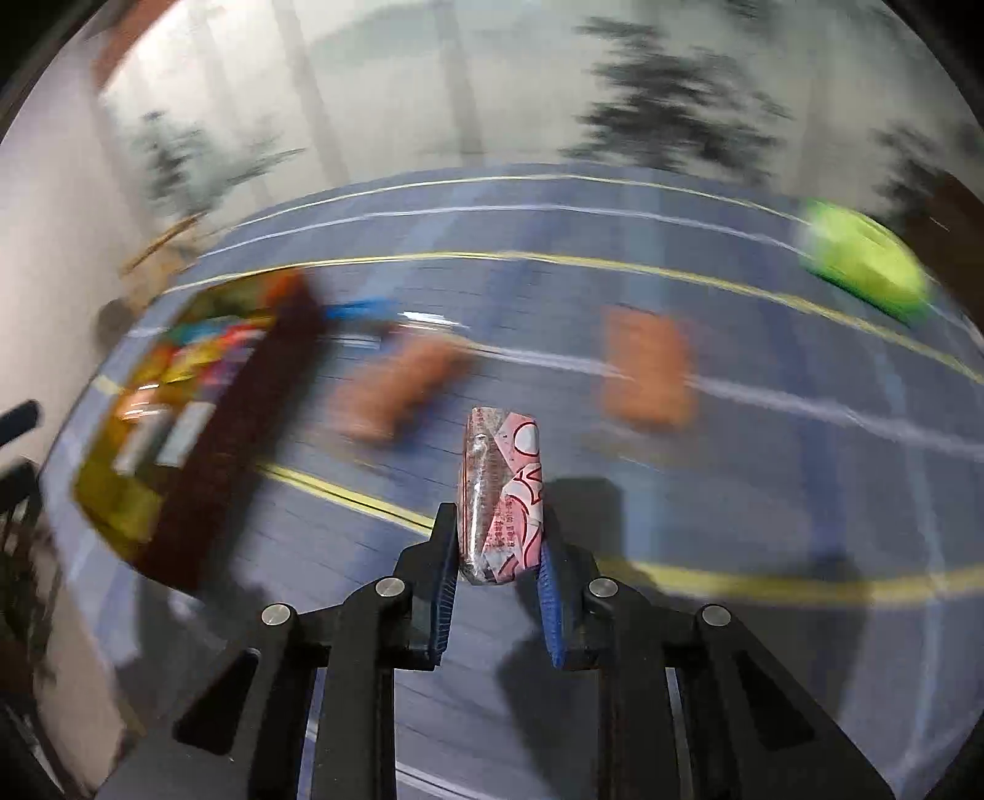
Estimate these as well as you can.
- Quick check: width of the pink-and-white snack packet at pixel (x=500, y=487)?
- 23mm
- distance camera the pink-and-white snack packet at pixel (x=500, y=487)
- 103mm
